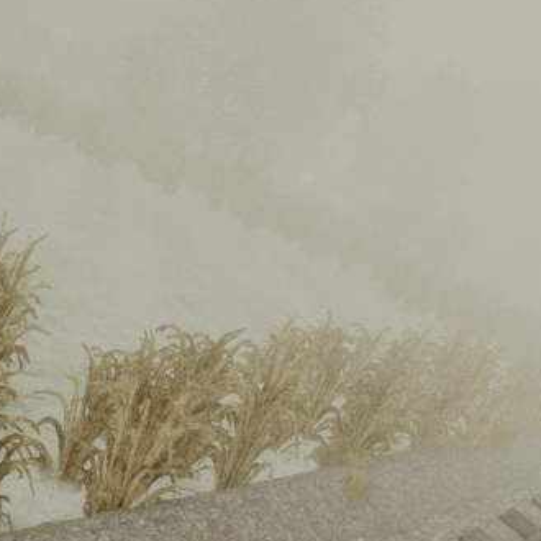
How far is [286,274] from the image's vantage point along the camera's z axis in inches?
712

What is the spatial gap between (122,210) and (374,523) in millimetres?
13138

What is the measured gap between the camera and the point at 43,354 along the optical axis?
736 cm

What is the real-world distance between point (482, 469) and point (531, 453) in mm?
2543

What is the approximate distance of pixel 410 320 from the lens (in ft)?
66.4

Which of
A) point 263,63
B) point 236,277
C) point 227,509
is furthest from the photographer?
point 263,63

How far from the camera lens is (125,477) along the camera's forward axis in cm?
432

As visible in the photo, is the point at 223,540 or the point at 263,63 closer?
the point at 223,540

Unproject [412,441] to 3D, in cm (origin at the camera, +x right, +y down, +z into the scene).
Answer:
(237, 287, 843)

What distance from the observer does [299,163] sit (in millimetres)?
34232

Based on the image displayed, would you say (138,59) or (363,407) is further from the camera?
(138,59)

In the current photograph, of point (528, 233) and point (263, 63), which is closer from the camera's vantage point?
point (263, 63)

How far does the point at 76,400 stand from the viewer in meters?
4.65

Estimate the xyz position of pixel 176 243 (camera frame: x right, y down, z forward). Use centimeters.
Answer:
(-273, -73, 1562)

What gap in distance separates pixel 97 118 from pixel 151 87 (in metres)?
3.40

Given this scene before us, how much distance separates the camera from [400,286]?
2091cm

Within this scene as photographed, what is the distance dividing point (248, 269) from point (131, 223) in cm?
370

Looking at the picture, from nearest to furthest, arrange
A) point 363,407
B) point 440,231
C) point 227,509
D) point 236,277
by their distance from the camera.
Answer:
point 227,509 → point 363,407 → point 236,277 → point 440,231

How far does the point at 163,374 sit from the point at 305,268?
53.9ft

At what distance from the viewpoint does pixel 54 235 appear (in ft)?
39.2
